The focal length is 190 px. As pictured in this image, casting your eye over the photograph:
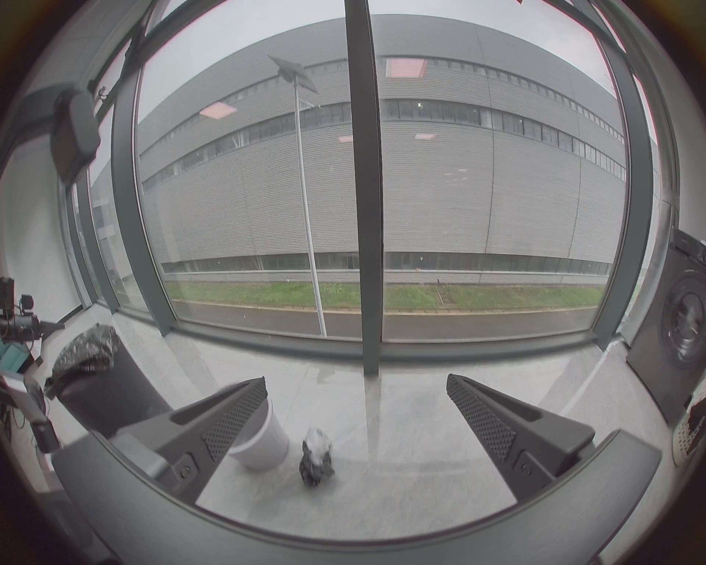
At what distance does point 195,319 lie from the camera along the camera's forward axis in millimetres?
1077

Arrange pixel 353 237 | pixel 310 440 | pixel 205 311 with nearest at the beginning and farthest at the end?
pixel 310 440, pixel 353 237, pixel 205 311

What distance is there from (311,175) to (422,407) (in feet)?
3.121

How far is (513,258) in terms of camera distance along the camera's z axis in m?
0.641

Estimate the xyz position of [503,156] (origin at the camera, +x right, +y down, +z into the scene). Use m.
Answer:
(0.539, -0.457, 0.485)

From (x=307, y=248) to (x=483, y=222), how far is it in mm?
691

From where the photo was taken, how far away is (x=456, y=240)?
0.654m

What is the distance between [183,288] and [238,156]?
91.3 centimetres

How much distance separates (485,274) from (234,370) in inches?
47.88

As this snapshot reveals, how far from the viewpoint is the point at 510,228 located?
591mm

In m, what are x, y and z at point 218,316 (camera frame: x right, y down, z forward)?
(-0.821, 0.199, 1.016)

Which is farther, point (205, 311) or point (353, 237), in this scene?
point (205, 311)

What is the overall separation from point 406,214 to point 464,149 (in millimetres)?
317

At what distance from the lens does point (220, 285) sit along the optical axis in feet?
2.989

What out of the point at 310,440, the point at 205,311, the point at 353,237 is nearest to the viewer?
the point at 310,440

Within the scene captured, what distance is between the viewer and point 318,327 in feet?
2.998

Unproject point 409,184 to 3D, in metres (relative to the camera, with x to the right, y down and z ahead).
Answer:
(0.197, -0.342, 0.595)

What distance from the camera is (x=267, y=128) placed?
559 mm

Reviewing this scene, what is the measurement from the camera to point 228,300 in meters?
0.944

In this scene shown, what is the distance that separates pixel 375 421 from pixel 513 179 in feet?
3.318

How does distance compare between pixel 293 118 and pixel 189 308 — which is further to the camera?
pixel 189 308

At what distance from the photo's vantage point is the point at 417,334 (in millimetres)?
866

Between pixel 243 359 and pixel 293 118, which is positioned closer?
pixel 293 118
